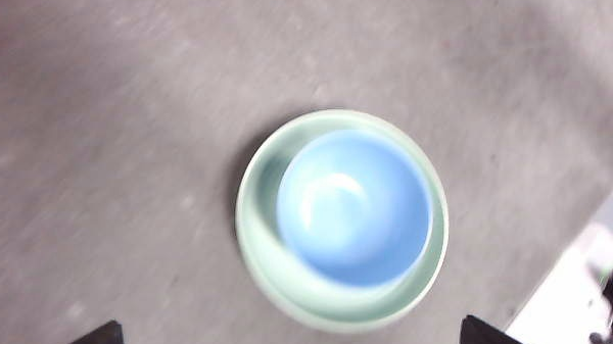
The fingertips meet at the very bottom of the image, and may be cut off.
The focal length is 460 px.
the plate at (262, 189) lateral offset relative to the gripper: left: 0.030 m
L/R offset from the jaws to the bowl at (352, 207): right: 0.055 m
the bowl ahead of fingertips along the approach axis: 0.313 m
